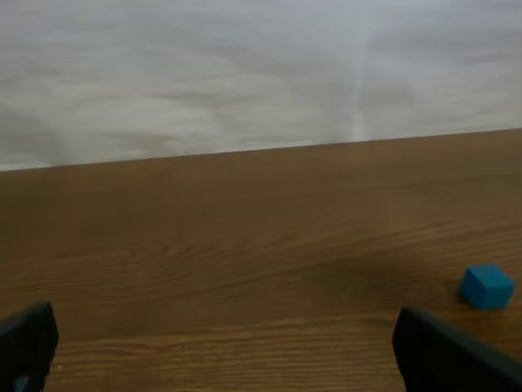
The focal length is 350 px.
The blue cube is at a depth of 29.4 centimetres.
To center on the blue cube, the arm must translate right.
